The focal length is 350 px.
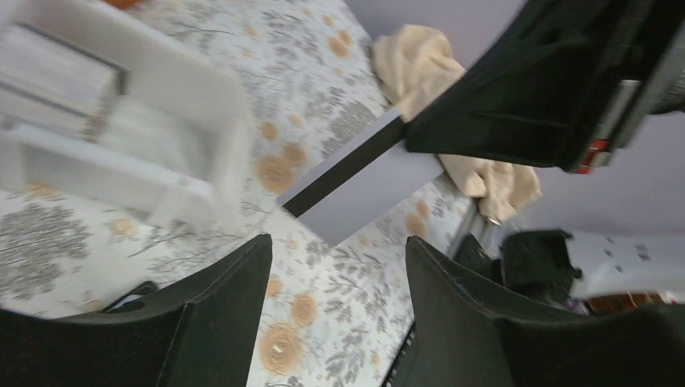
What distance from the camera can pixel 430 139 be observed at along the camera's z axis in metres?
0.181

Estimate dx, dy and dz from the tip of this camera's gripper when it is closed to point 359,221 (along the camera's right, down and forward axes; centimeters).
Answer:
(1.1, -0.4, 5.8)

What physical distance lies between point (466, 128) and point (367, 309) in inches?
10.22

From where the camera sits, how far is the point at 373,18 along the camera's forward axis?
26.15 inches

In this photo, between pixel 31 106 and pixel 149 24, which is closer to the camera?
pixel 31 106

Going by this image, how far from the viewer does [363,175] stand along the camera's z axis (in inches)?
7.48

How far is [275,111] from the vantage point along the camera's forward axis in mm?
409

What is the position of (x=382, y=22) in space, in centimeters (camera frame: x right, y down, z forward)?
(7.3, -33.7, 66.3)

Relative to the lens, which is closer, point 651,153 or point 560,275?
point 560,275

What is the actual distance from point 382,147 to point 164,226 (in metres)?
0.200

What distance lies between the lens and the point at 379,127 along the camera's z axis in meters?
0.177

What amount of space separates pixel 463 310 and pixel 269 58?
1.408 ft

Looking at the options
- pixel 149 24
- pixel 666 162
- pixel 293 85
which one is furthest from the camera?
pixel 666 162

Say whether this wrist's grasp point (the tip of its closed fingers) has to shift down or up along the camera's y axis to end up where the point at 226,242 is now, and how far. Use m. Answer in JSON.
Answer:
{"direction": "down", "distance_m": 0.021}

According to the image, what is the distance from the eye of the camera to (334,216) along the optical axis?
201mm

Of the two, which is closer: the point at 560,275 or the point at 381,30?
the point at 560,275

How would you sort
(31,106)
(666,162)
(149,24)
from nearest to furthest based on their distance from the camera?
(31,106) → (149,24) → (666,162)

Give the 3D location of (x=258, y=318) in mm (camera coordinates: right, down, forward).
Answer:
(-32, 45, 129)

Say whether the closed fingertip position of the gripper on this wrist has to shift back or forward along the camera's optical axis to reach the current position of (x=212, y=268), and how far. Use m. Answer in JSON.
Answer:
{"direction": "back", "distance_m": 0.048}

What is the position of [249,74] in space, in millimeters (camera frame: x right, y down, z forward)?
(-111, -144, 405)

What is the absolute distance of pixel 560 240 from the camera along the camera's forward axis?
1.289 feet

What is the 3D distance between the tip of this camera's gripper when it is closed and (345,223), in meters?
0.056

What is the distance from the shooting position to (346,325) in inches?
13.97

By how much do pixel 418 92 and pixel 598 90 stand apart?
0.411m

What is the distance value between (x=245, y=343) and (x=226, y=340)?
0.064 ft

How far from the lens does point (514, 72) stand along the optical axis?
160 mm

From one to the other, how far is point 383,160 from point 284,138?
23.7 centimetres
